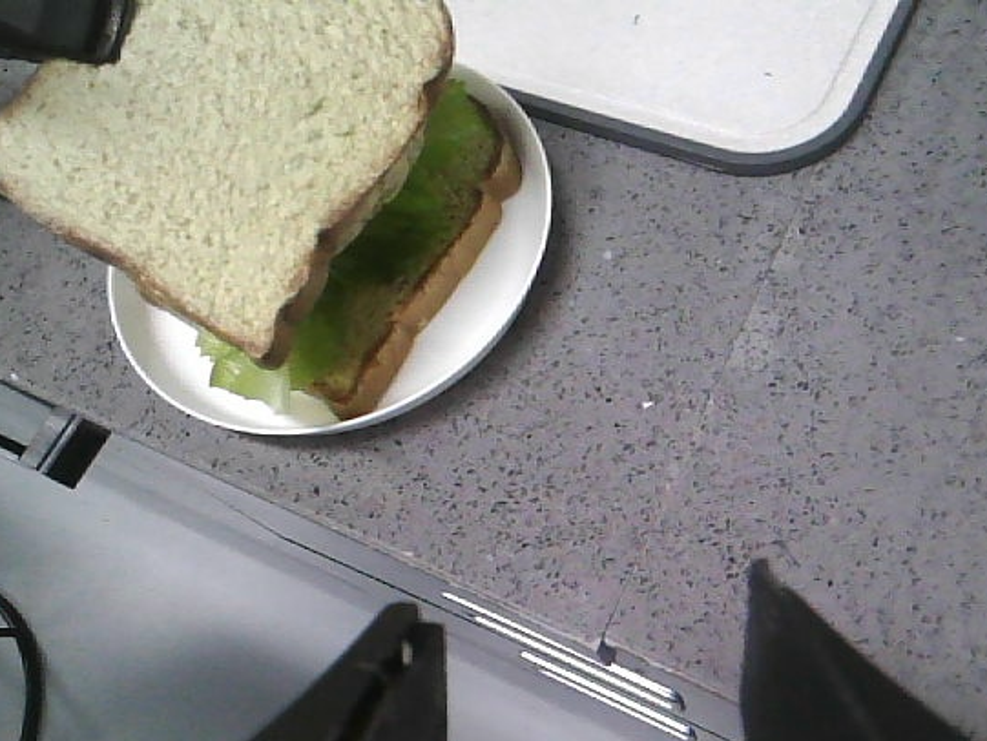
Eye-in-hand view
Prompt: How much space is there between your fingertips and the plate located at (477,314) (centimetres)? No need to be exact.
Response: About 25cm.

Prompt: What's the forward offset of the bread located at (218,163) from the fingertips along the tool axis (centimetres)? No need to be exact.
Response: Estimated 20cm.

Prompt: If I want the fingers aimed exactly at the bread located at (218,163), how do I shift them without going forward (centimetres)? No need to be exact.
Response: Go 12cm left and 5cm up.

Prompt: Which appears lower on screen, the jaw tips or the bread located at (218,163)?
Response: In the image, the jaw tips appear lower than the bread located at (218,163).

